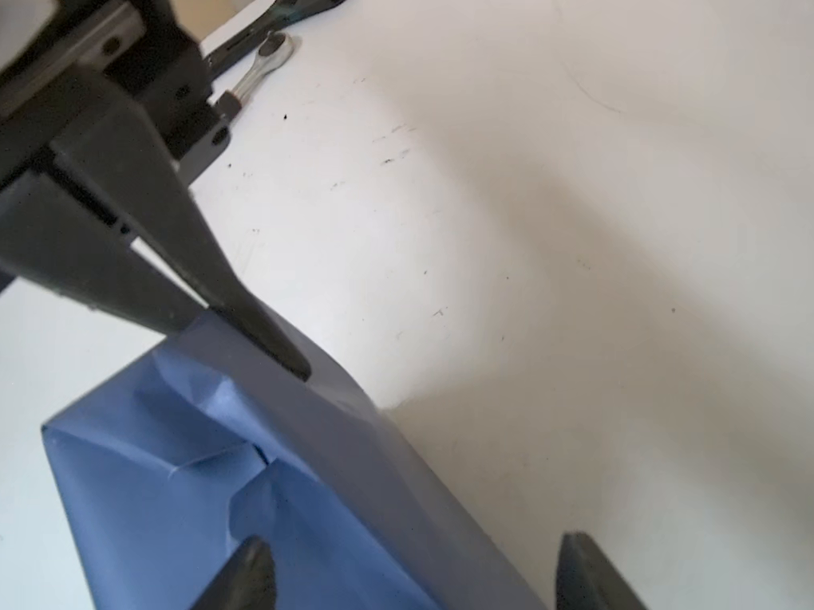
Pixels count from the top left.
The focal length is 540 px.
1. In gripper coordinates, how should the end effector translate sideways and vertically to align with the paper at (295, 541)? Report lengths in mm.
28 mm left and 29 mm down
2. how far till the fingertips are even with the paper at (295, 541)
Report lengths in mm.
26 mm
